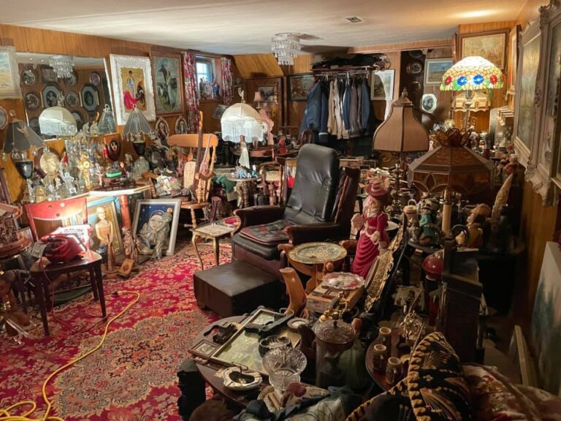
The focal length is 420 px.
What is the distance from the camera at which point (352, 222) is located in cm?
280

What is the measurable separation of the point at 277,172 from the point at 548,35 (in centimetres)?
375

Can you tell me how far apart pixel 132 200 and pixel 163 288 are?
4.64 feet

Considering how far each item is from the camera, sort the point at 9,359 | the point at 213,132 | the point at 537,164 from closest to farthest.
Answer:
the point at 537,164 < the point at 9,359 < the point at 213,132

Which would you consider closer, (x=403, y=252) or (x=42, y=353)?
(x=403, y=252)

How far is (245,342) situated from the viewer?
6.75 feet

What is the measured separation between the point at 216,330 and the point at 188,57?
15.7 feet

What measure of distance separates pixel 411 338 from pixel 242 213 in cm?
228

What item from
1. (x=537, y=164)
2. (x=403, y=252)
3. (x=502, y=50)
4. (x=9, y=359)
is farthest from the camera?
(x=502, y=50)

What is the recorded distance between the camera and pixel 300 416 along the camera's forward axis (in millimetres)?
1294

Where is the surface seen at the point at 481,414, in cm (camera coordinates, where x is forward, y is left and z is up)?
(110, -53, -54)

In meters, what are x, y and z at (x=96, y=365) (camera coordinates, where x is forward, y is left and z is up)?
(2.68, 1.18, -1.00)

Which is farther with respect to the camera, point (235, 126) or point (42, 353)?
point (235, 126)

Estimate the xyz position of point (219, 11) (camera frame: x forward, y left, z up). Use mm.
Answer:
(3312, 486, 1585)

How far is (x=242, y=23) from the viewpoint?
3918mm

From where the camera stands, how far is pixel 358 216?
2762 mm

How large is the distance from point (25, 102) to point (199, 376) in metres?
3.19

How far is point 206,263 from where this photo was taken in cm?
430

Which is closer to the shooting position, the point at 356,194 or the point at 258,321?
the point at 258,321

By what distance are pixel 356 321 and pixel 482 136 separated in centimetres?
270

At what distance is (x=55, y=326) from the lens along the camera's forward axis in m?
3.17

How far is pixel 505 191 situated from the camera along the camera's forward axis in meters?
2.28

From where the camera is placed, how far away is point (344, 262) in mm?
2961
